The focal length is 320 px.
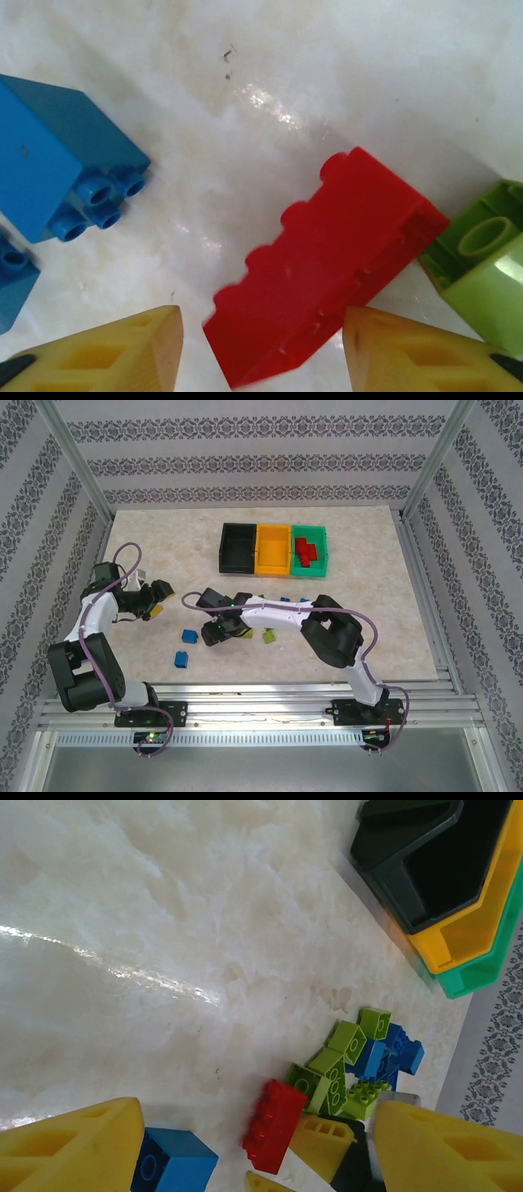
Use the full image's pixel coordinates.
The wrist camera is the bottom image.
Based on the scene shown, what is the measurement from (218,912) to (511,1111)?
2.808ft

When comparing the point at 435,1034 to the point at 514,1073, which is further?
the point at 514,1073

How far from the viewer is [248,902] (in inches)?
8.19

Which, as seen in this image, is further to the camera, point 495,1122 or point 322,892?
point 495,1122

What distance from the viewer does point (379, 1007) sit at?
0.39 meters

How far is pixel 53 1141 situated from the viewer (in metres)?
0.07

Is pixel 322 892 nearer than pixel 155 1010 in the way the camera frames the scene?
No

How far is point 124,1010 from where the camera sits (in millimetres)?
167

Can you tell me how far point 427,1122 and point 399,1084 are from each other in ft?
1.61

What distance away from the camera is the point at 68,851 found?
0.437ft

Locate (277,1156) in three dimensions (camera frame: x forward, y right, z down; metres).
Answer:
(0.258, 0.017, 0.127)

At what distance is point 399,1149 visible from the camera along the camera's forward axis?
0.260 feet

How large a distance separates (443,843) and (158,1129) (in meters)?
0.37

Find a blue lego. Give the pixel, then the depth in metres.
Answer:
(175, 1164), 0.174 metres

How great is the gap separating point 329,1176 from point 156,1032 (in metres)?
0.19

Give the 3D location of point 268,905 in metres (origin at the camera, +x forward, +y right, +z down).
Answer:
(0.221, 0.008, -0.064)

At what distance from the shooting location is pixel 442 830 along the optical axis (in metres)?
0.22

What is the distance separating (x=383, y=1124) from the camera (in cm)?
8.8

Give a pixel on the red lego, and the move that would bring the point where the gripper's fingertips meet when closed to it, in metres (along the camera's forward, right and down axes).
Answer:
(274, 1125), offset (0.155, 0.013, 0.064)
